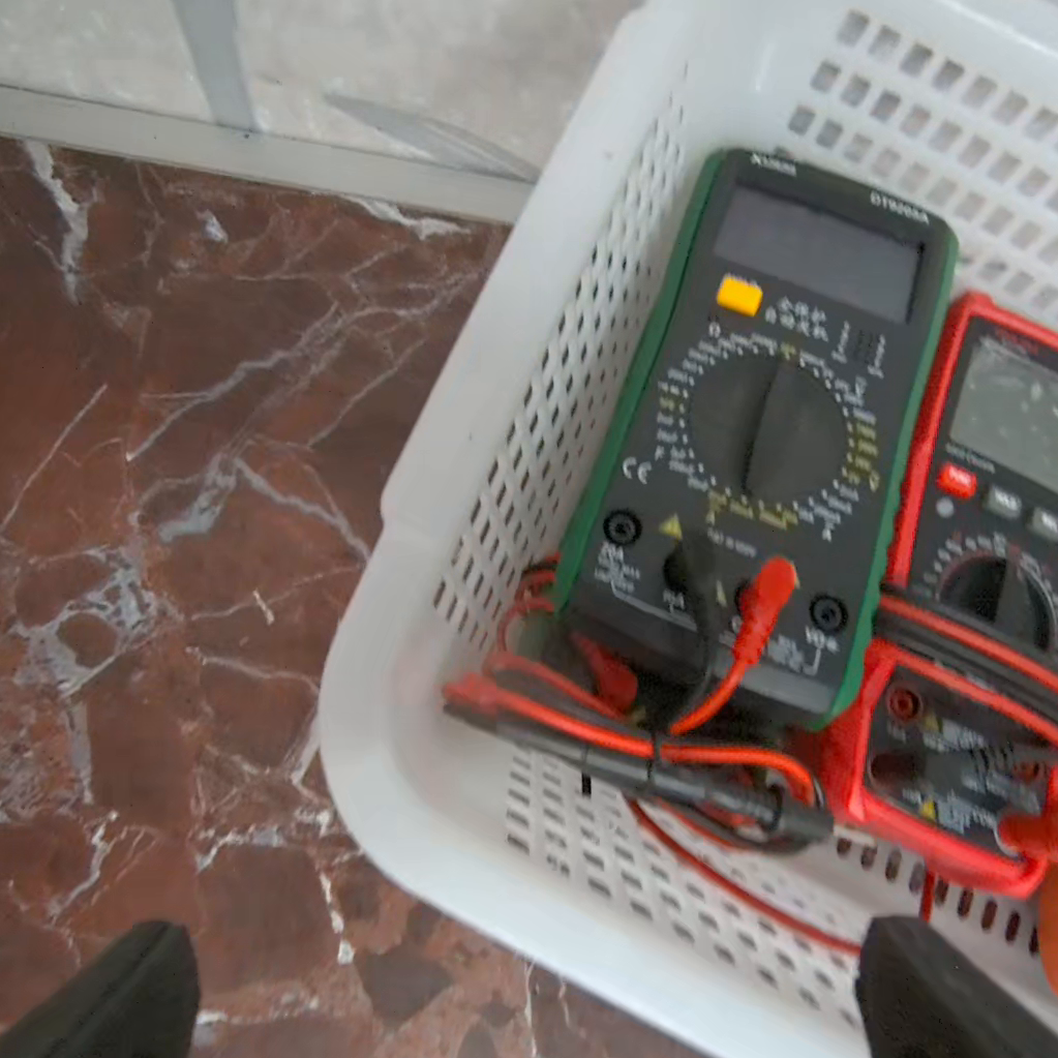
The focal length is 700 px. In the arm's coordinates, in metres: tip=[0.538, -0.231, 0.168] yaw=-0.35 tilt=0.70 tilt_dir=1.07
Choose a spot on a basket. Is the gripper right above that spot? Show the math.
Basket: at (365, 762)
Where the gripper would land: (496, 879)
Offset right in the picture: about -0.027 m
Offset up in the picture: about 0.022 m
Picture right, in the arm's axes = (cos(yaw), sin(yaw)) = (cos(-0.35), sin(-0.35)) = (0.939, -0.343)
Picture up, in the arm's axes = (-sin(yaw), cos(yaw)) = (0.343, 0.939)
Move = offset right * picture right + offset up * picture up = -0.027 * (0.939, -0.343) + 0.022 * (0.343, 0.939) = (-0.018, 0.030) m
New position = tip + move = (0.538, -0.231) + (-0.018, 0.030) = (0.520, -0.201) m
Length of the move = sqrt((-0.018)^2 + 0.030^2) = 0.035 m
Lined up (within 0.02 m)? 0.035 >= 0.02, so no
